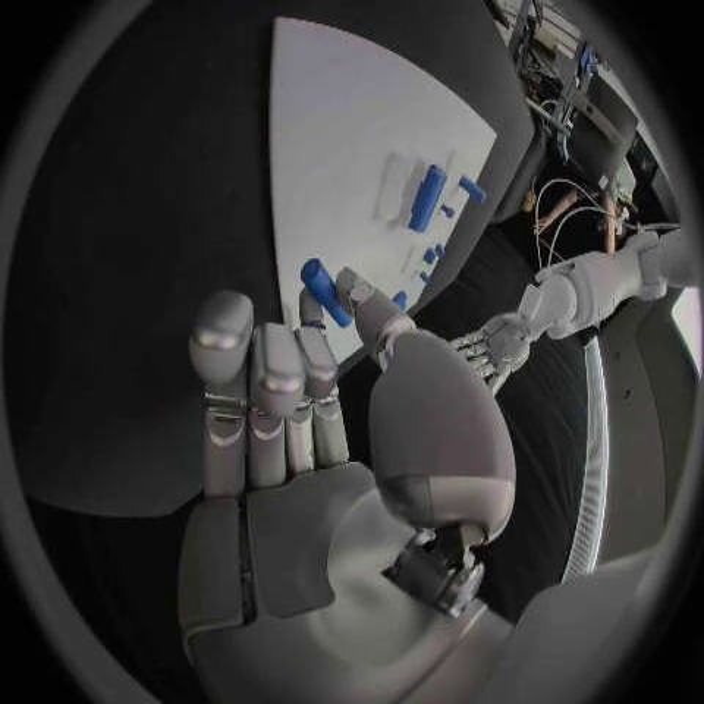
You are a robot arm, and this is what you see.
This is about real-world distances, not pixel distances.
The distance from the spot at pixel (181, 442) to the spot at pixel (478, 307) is 1772 mm.
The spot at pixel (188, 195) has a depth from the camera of 78 mm.
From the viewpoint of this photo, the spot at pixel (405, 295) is 413 mm away.
